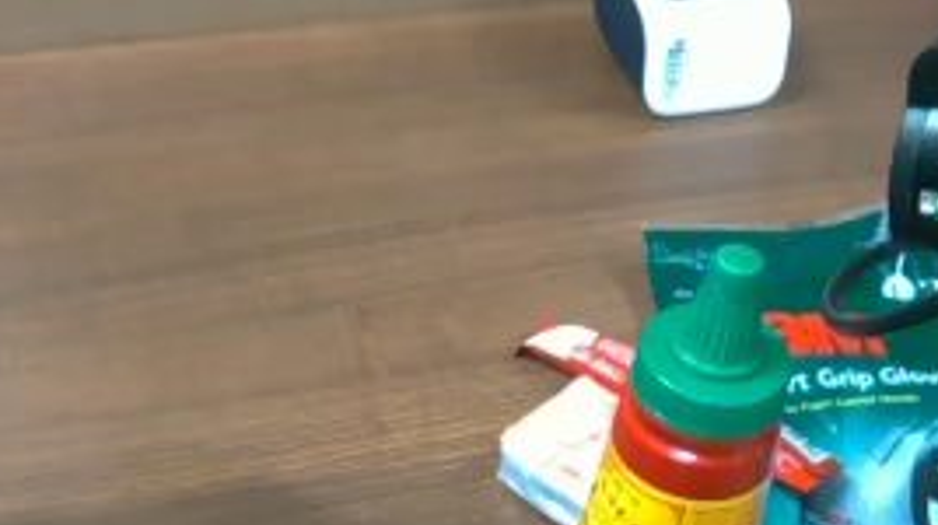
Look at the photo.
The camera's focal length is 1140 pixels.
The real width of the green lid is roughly 3.6 cm.
